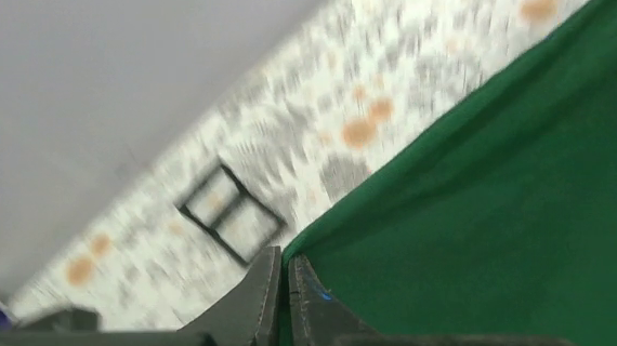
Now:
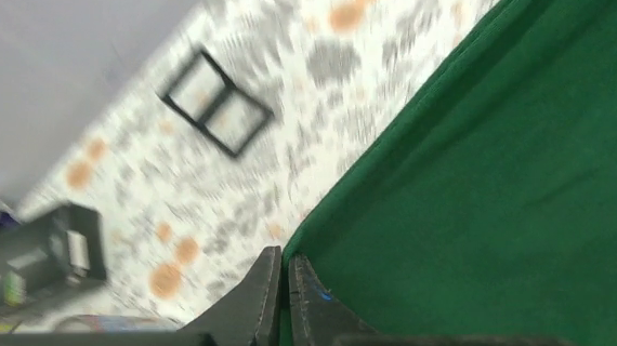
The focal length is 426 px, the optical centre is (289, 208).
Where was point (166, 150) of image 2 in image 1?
[174, 252]
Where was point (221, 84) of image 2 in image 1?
[235, 191]
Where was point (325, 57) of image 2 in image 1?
[338, 171]
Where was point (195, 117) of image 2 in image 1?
[207, 222]
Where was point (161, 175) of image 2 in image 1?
[169, 278]
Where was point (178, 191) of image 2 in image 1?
[185, 297]
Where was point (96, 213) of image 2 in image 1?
[96, 314]
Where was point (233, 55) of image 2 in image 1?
[246, 161]
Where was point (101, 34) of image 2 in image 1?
[116, 133]
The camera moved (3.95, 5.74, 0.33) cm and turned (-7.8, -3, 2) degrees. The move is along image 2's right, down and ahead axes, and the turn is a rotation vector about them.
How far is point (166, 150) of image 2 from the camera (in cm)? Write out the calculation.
Same point in image 1: (174, 252)
Lens distortion: small
Corrected for the turn = (174, 252) rotated by (7.8, 3, -2) degrees = (199, 197)
Disparity in y = 197 − 150 = 47 px
Pixels from centre = 197 − 208 = -11 px
Depth = (focal length × move down − pixels from centre × move ahead) ÷ disparity = (426 × 5.74 − (-11) × 0.33) ÷ 47 = (2445.24 − (-3.63)) ÷ 47 = 2448.87 ÷ 47 = 52.1 cm
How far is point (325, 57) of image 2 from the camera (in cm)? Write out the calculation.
Same point in image 1: (338, 171)
Lens distortion: small
Corrected for the turn = (338, 171) rotated by (7.8, 3, -2) degrees = (360, 109)
Disparity in y = 109 − 57 = 52 px
Pixels from centre = 109 − 208 = -99 px
Depth = (focal length × move down − pixels from centre × move ahead) ÷ disparity = (426 × 5.74 − (-99) × 0.33) ÷ 52 = (2445.24 − (-32.67)) ÷ 52 = 2477.91 ÷ 52 = 47.7 cm
